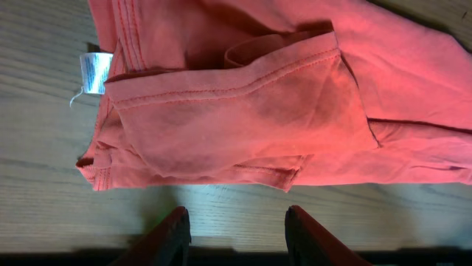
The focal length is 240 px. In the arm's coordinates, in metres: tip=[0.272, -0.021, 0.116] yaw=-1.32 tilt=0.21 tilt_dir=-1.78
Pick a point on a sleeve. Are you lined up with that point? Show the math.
Sleeve: at (243, 119)
Going straight down, the gripper lands at: (211, 110)
Gap right in the picture: about 0.024 m
Gap up in the picture: about -0.008 m
Picture right, in the arm's axes = (cos(yaw), sin(yaw)) = (cos(-1.32), sin(-1.32)) = (0.248, -0.969)
Picture up, in the arm's axes = (-sin(yaw), cos(yaw)) = (0.969, 0.248)
Move = gap right * picture right + gap up * picture up = 0.024 * (0.248, -0.969) + (-0.008) * (0.969, 0.248) = (-0.002, -0.025) m
Target = tip + move = (0.272, -0.021) + (-0.002, -0.025) = (0.270, -0.046) m
Distance to move = sqrt((-0.002)^2 + (-0.025)^2) = 0.025 m
Lined up (within 0.02 m)? 0.025 >= 0.02, so no
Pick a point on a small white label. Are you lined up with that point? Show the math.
Small white label: at (96, 73)
Going straight down, the gripper lands at: (211, 110)
Gap right in the picture: about -0.082 m
Gap up in the picture: about 0.023 m
Picture right, in the arm's axes = (cos(yaw), sin(yaw)) = (cos(-1.32), sin(-1.32)) = (0.248, -0.969)
Picture up, in the arm's axes = (-sin(yaw), cos(yaw)) = (0.969, 0.248)
Move = gap right * picture right + gap up * picture up = -0.082 * (0.248, -0.969) + 0.023 * (0.969, 0.248) = (0.002, 0.085) m
Target = tip + move = (0.272, -0.021) + (0.002, 0.085) = (0.274, 0.064) m
Distance to move = sqrt(0.002^2 + 0.085^2) = 0.085 m
Lined up (within 0.02 m)? 0.085 >= 0.02, so no
